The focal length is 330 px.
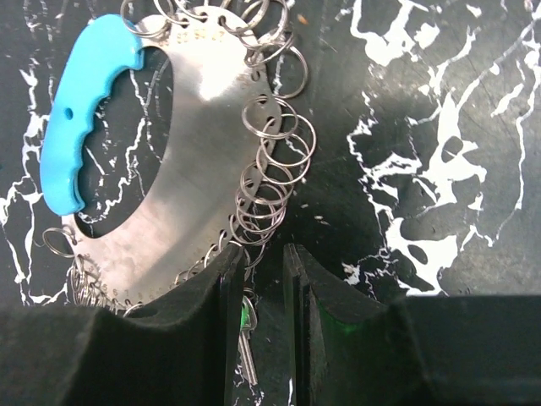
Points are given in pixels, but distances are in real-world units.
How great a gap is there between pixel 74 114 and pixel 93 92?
18 mm

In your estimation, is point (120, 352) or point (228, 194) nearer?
point (120, 352)

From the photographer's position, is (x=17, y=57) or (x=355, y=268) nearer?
(x=355, y=268)

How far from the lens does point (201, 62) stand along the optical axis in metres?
0.147

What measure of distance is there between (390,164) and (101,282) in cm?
17.8

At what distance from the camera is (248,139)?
14.8cm

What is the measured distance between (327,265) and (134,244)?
4.25 inches

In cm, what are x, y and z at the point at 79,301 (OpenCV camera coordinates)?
(-12.5, 6.2, 21.4)

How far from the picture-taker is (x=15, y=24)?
181 mm

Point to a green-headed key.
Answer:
(245, 334)

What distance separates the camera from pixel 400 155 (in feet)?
0.421

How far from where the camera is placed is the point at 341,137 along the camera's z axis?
13.5 cm

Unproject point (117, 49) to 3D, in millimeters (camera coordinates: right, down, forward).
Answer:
(-72, -74, 155)

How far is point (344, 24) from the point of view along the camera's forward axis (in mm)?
125

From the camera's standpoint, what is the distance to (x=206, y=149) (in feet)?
0.514

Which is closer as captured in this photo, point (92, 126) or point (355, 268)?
point (355, 268)

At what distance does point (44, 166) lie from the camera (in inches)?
7.40

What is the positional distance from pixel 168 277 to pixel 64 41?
0.447ft
